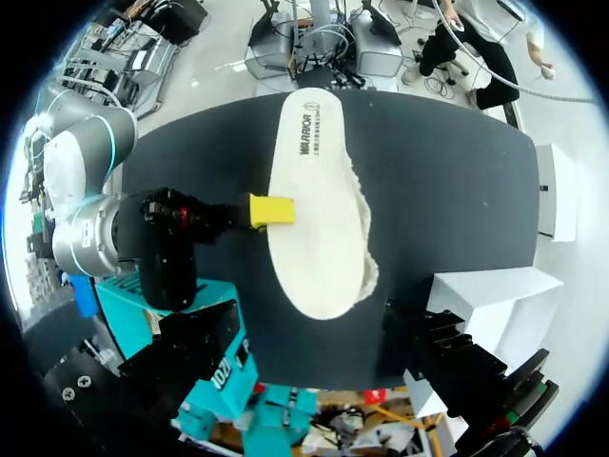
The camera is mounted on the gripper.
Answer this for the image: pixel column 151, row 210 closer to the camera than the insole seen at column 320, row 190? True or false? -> True
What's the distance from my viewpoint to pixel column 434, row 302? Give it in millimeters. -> 319mm
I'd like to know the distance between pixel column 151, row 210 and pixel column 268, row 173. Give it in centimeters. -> 25.6cm
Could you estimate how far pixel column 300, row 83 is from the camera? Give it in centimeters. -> 85.2cm
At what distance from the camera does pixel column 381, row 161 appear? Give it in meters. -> 0.311m
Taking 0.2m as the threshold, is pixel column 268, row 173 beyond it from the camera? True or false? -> True
